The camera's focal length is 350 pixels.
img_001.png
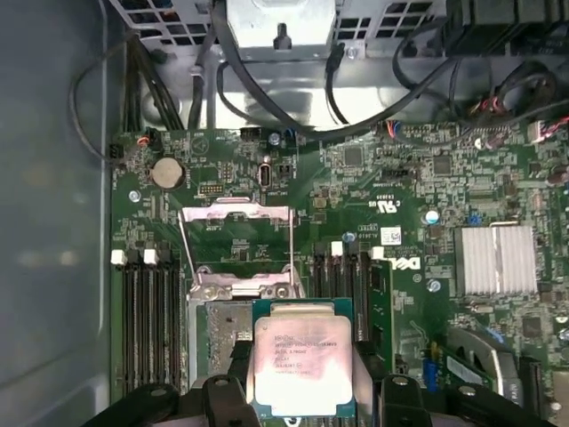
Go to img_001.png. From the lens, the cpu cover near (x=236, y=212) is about 23.1 cm away.
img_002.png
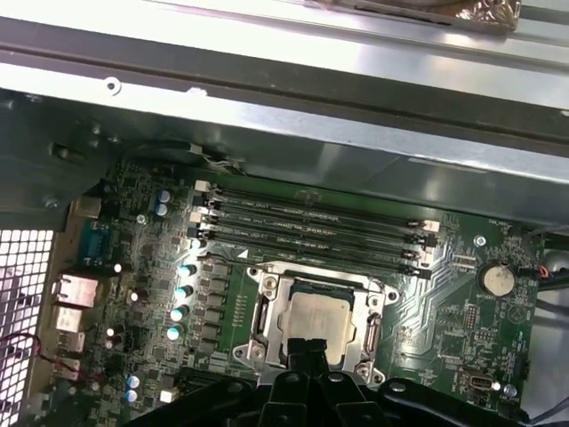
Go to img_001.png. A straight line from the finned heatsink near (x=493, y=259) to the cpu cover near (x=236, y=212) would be 16.4 cm long.
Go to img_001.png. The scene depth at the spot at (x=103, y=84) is 23.2 cm.
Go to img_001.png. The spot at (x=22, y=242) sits 15.9 cm from the camera.
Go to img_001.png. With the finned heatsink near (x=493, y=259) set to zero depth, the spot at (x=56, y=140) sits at -3.2 cm.
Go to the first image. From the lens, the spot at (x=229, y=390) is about 10.4 cm away.
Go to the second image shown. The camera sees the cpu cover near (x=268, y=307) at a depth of 23.0 cm.
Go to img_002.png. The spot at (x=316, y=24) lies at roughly 26.8 cm from the camera.
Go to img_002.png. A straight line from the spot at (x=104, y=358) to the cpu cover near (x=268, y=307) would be 11.6 cm long.
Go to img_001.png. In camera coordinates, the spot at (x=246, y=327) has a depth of 22.3 cm.
